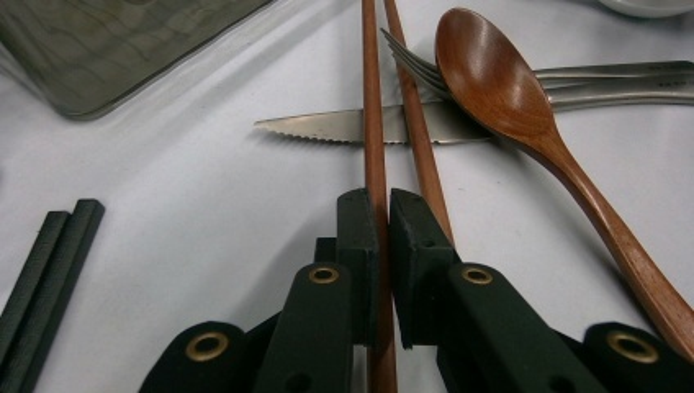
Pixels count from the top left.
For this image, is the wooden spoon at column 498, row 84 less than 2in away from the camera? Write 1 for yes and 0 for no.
0

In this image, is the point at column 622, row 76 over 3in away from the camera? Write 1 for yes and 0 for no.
1

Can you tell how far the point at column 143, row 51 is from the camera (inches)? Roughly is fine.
~5in.

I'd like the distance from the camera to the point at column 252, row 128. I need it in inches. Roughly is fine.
~5in.

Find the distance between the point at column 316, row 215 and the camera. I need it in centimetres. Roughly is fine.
~12cm.

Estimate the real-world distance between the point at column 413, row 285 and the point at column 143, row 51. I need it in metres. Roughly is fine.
~0.13m.

